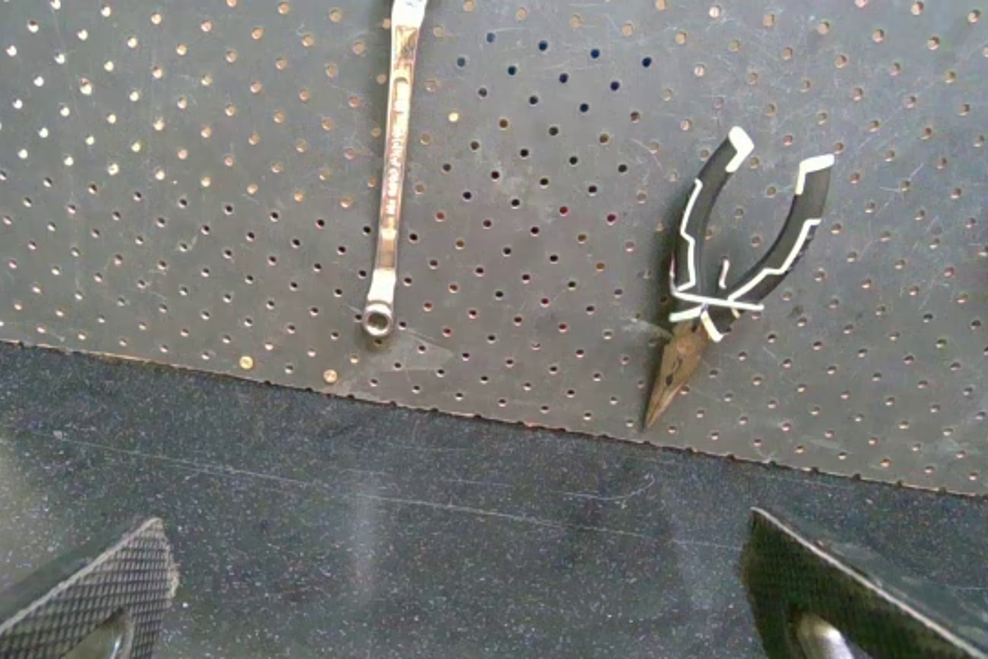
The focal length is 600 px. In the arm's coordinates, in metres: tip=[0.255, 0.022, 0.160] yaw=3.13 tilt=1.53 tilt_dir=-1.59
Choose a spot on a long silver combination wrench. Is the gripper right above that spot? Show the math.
Long silver combination wrench: pixel (388, 183)
Spot straight below the gripper: below the image
Offset right in the image ≈ -0.043 m
Offset up in the image ≈ 0.241 m
Image right, in the arm's axes = (cos(yaw), sin(yaw)) = (cos(3.13), sin(3.13)) = (-1.000, 0.012)
Image up, in the arm's axes = (-sin(yaw), cos(yaw)) = (-0.012, -1.000)
Move = offset right * image right + offset up * image up = -0.043 * (-1.000, 0.012) + 0.241 * (-0.012, -1.000) = (0.040, -0.242) m
New position = tip + move = (0.255, 0.022) + (0.040, -0.242) = (0.295, -0.220) m
Distance to move = sqrt(0.040^2 + (-0.242)^2) = 0.245 m
Lined up (within 0.02 m)? 0.245 >= 0.02, so no
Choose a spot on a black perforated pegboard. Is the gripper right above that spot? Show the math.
Black perforated pegboard: pixel (145, 183)
Spot straight below the gripper: below the image
Offset right in the image ≈ -0.178 m
Offset up in the image ≈ 0.248 m
Image right, in the arm's axes = (cos(yaw), sin(yaw)) = (cos(3.13), sin(3.13)) = (-1.000, 0.012)
Image up, in the arm's axes = (-sin(yaw), cos(yaw)) = (-0.012, -1.000)
Move = offset right * image right + offset up * image up = -0.178 * (-1.000, 0.012) + 0.248 * (-0.012, -1.000) = (0.175, -0.250) m
New position = tip + move = (0.255, 0.022) + (0.175, -0.250) = (0.430, -0.228) m
Distance to move = sqrt(0.175^2 + (-0.250)^2) = 0.305 m
Lined up (within 0.02 m)? 0.305 >= 0.02, so no
